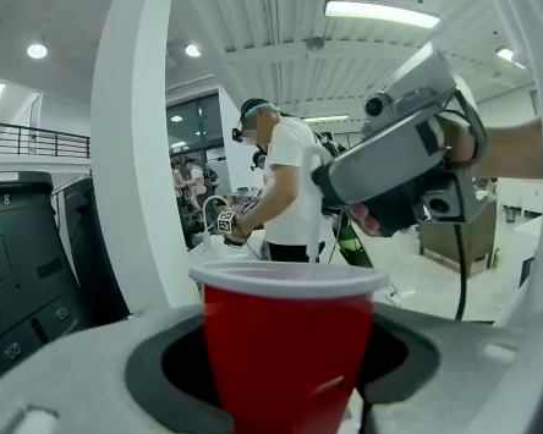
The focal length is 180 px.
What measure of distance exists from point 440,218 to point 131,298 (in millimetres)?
917

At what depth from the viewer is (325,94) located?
10.576 ft

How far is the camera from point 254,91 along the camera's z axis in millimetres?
2895

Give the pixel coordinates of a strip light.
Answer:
(380,14)

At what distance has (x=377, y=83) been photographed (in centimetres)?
268.1

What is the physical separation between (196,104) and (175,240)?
5.461m

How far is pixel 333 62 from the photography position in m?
2.146

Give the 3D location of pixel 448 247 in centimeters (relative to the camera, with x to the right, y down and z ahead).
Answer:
(201.9, 37.0, 157.9)

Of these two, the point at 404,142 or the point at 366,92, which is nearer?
the point at 404,142

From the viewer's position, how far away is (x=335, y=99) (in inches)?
136.00

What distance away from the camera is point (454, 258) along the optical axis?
1.495 meters

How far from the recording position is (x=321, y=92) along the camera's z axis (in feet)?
10.205

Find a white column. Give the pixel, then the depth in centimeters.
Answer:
(135, 147), 51.1 centimeters

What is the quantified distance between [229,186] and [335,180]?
4947mm

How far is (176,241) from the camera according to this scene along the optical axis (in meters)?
0.706

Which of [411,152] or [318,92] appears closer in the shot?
[411,152]

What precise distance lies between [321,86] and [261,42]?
5.269ft

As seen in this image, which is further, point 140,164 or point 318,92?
point 318,92

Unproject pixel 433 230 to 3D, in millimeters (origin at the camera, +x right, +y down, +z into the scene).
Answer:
(1976, 178, 1784)
